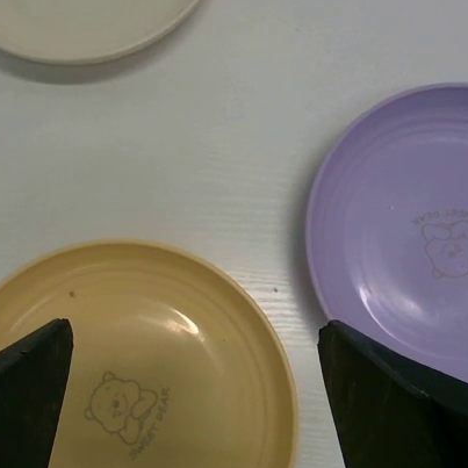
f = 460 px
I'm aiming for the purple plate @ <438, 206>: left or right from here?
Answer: right
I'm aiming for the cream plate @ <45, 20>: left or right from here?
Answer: left
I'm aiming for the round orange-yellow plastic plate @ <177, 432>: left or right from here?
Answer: left
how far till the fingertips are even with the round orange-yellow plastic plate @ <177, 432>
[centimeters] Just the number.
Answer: 1.8
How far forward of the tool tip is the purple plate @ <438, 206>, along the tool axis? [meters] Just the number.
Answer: 0.134
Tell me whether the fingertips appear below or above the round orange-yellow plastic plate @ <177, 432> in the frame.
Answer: above
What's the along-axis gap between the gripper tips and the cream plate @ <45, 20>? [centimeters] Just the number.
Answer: 24.3
